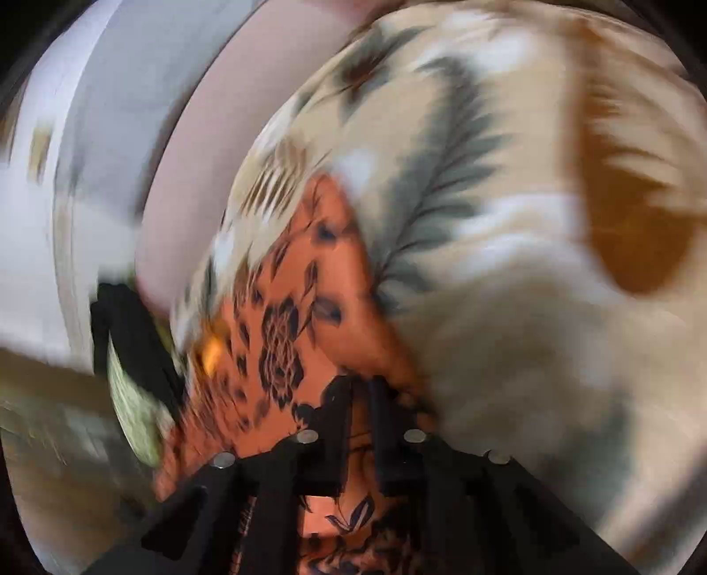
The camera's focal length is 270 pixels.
<question>How far into the scene is pixel (451, 197), counting from the camera?
(a) 11.4 centimeters
(b) 22.8 centimeters
(c) 5.7 centimeters</question>
<answer>(a)</answer>
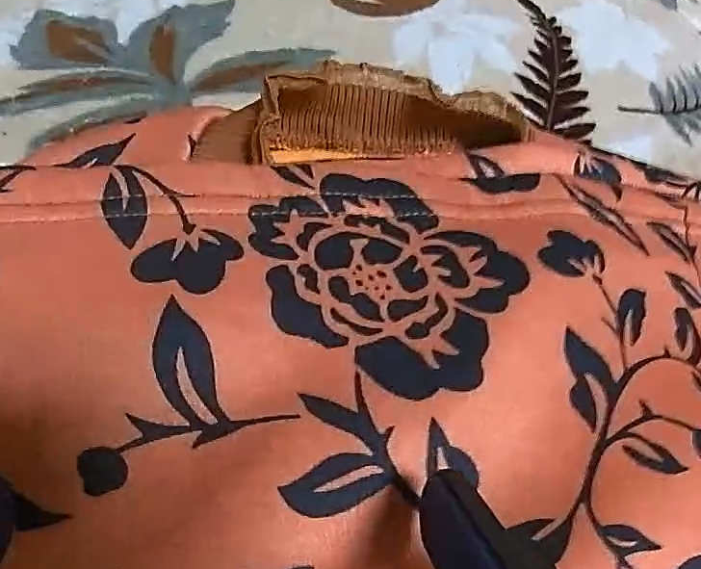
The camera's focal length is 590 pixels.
<question>How far into the scene is pixel (604, 492), counting from the camera?
(a) 13.4 centimeters
(b) 6.4 centimeters</question>
<answer>(a)</answer>
